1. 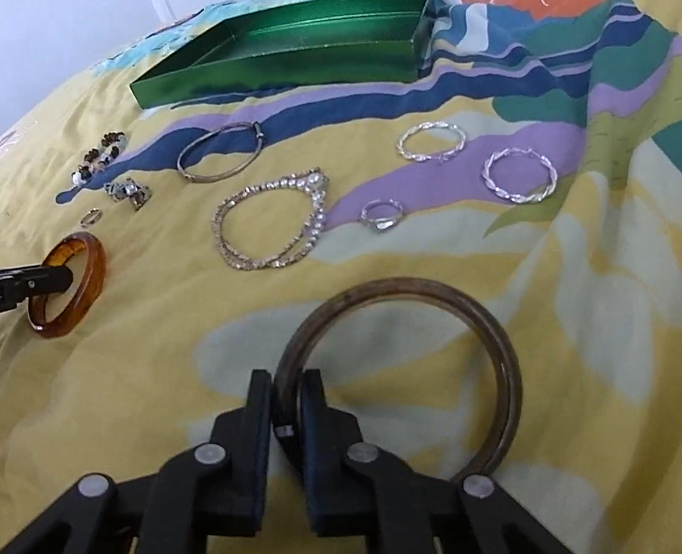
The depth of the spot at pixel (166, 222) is 21.2 cm.
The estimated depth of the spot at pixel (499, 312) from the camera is 12.2 cm.
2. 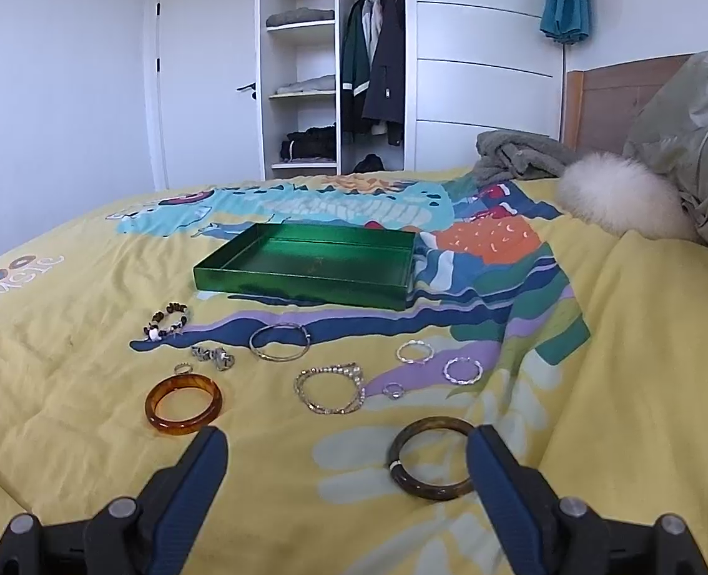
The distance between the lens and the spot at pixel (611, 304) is 28.7 cm.
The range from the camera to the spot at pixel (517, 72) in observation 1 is 22.2 cm.
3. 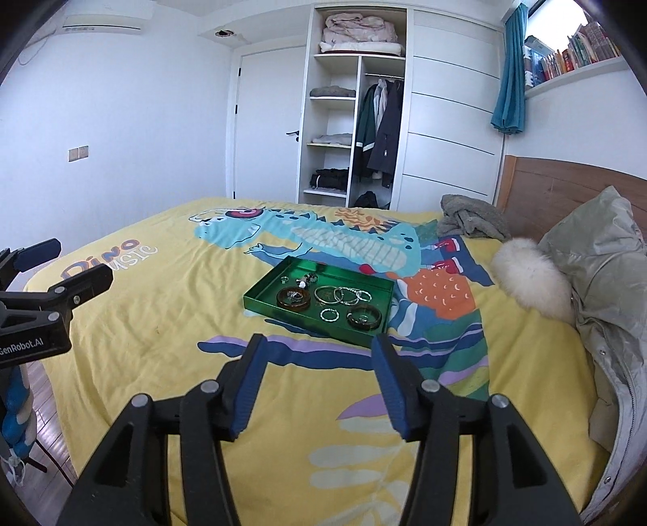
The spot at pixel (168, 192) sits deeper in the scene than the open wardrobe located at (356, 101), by 42.2 cm.
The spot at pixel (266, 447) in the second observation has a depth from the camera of 27.4 cm.
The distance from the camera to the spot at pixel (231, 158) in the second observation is 243.2 cm.
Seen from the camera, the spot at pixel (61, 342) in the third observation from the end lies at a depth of 16.7 cm.
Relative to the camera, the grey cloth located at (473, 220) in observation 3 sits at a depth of 77.6 cm.
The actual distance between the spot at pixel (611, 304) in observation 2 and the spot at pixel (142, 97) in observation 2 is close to 300.6 cm.
